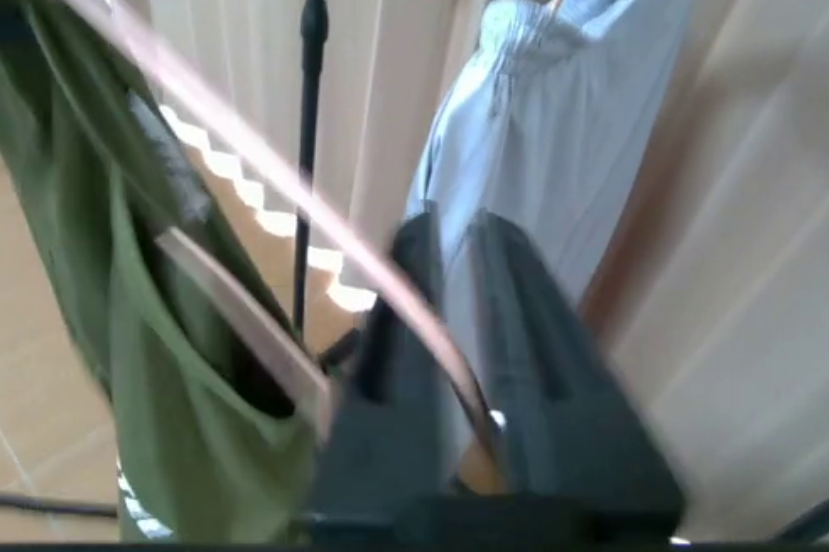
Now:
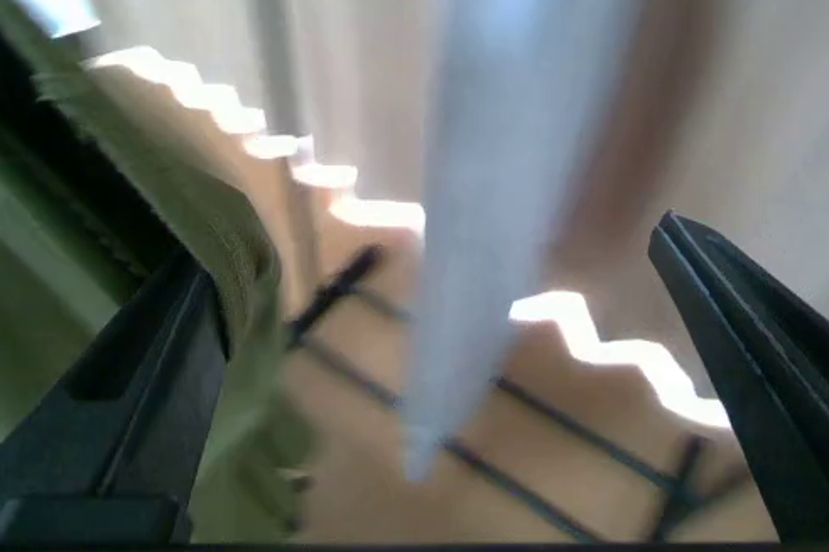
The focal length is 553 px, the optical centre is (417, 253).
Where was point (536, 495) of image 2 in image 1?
out of view
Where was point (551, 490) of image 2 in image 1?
out of view
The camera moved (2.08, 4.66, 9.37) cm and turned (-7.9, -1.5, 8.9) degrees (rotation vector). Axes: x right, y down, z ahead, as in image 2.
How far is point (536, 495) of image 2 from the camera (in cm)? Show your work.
Match in image 1: out of view, so can't triangulate
Estimated depth ≈ 92.4 cm
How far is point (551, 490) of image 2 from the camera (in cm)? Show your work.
Match in image 1: out of view, so can't triangulate
Estimated depth ≈ 92.8 cm
